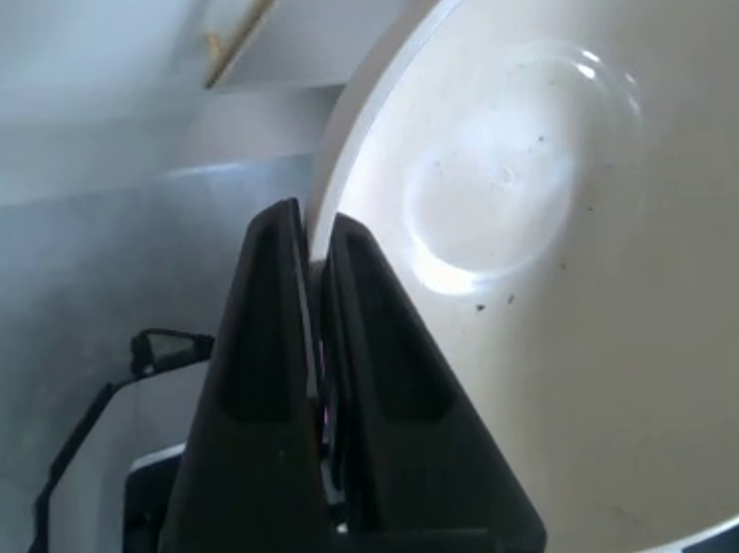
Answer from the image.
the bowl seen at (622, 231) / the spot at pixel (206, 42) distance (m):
0.331
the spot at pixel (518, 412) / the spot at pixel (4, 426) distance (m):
0.860
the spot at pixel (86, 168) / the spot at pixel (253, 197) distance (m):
0.361
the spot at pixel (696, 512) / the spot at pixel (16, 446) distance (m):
0.892
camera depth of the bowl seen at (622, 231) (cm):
17.7
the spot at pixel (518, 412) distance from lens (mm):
171
